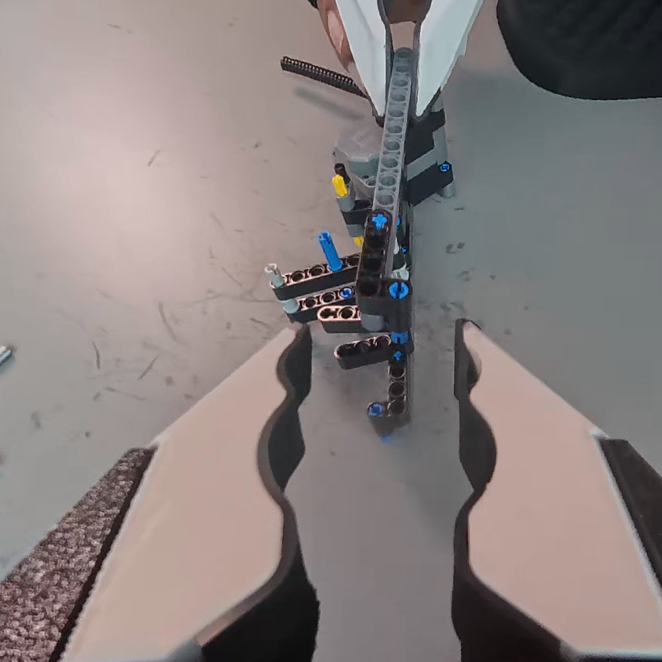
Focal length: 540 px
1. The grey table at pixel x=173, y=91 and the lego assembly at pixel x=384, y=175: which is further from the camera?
The grey table
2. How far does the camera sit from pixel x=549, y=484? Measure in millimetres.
80 millimetres
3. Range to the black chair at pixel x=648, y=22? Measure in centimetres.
33.0 centimetres
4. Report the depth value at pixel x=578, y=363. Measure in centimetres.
23.4 centimetres
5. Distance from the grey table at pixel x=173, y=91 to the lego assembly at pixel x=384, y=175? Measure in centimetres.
22.1 centimetres
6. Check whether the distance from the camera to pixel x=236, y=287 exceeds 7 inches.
Yes
